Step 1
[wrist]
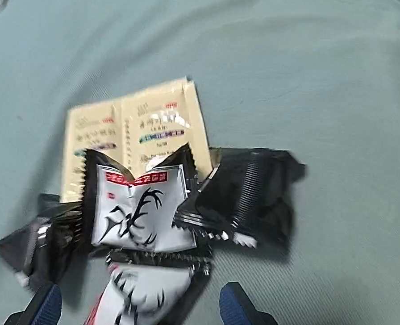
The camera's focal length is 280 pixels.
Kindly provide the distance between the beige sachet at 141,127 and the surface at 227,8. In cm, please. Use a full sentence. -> In the real scene, the beige sachet at 141,127 and the surface at 227,8 are separated by 16.0 centimetres, point to point.
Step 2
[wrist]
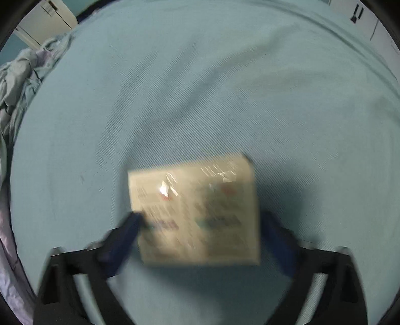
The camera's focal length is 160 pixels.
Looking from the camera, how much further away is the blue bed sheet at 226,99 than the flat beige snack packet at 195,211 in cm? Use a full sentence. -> In this image, the blue bed sheet at 226,99 is behind the flat beige snack packet at 195,211 by roughly 2.8 centimetres.
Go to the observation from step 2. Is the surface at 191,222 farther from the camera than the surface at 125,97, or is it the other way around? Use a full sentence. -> From the camera's viewpoint, the farther of the surface at 191,222 and the surface at 125,97 is the surface at 125,97.
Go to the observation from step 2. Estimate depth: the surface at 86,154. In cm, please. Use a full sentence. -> The range from the camera to the surface at 86,154 is 12.1 centimetres.
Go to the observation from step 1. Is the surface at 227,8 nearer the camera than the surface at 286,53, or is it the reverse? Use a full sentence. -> Between the surface at 227,8 and the surface at 286,53, the lens is nearest to the surface at 286,53.
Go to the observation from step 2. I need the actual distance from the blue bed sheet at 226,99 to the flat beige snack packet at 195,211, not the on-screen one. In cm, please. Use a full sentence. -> Going straight from the blue bed sheet at 226,99 to the flat beige snack packet at 195,211 covers 8.2 centimetres.
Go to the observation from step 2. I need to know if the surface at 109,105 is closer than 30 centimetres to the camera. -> yes
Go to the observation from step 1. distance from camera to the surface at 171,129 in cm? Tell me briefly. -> The scene depth at the surface at 171,129 is 16.8 centimetres.
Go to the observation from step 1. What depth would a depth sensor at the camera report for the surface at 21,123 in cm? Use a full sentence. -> The surface at 21,123 appears at a camera distance of 19.9 centimetres.
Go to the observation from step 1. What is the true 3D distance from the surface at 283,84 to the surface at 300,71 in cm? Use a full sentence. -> Taking depth into account, the surface at 283,84 and the surface at 300,71 are 2.3 centimetres apart.
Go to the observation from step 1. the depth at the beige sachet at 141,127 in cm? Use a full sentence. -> In camera coordinates, the beige sachet at 141,127 has a depth of 17.2 centimetres.
